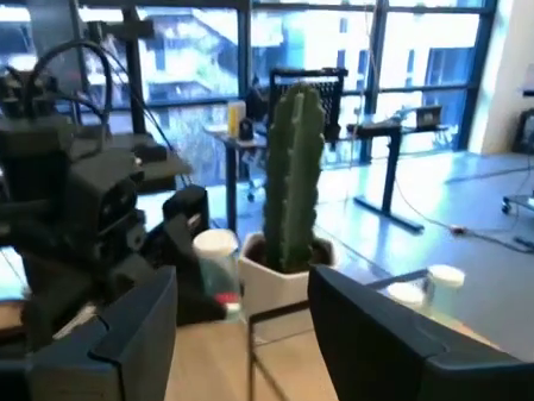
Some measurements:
(1) Does the white cap near (446,275) lie within pixel columns 0 to width / 2?
Solution: no
(2) If the white cap near (446,275) were slid sideways to the nearer side edge of the photo, which edge would it reach, left or right?
Solution: right
